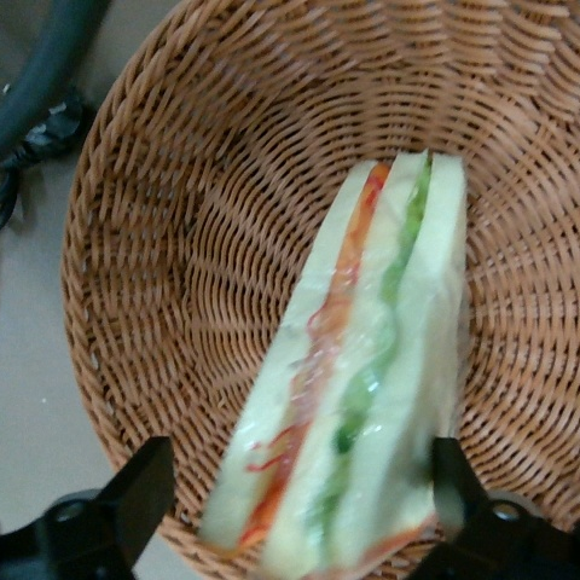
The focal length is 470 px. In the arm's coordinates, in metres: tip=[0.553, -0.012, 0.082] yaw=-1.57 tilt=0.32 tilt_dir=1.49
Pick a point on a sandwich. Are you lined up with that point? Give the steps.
Sandwich: at (358, 387)
Spot straight below the gripper: (306, 446)
Offset right in the picture ≈ 0.024 m
Offset up in the picture ≈ 0.030 m
Picture right, in the arm's axes = (cos(yaw), sin(yaw)) = (cos(-1.57), sin(-1.57)) = (0.001, -1.000)
Picture up, in the arm's axes = (-sin(yaw), cos(yaw)) = (1.000, 0.001)
Move = offset right * picture right + offset up * picture up = 0.024 * (0.001, -1.000) + 0.030 * (1.000, 0.001) = (0.030, -0.024) m
Goal = tip + move = (0.553, -0.012) + (0.030, -0.024) = (0.583, -0.036) m
Distance to move = sqrt(0.030^2 + (-0.024)^2) = 0.038 m
Lined up (within 0.02 m)? 0.038 >= 0.02, so no
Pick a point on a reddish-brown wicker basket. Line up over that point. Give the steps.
Reddish-brown wicker basket: at (569, 242)
Spot straight below the gripper: (306, 446)
Offset right in the picture ≈ 0.088 m
Offset up in the picture ≈ 0.069 m
Picture right, in the arm's axes = (cos(yaw), sin(yaw)) = (cos(-1.57), sin(-1.57)) = (0.001, -1.000)
Picture up, in the arm's axes = (-sin(yaw), cos(yaw)) = (1.000, 0.001)
Move = offset right * picture right + offset up * picture up = 0.088 * (0.001, -1.000) + 0.069 * (1.000, 0.001) = (0.069, -0.088) m
Goal = tip + move = (0.553, -0.012) + (0.069, -0.088) = (0.622, -0.100) m
Distance to move = sqrt(0.069^2 + (-0.088)^2) = 0.112 m
Lined up before the move (within 0.02 m)? 0.112 >= 0.02, so no
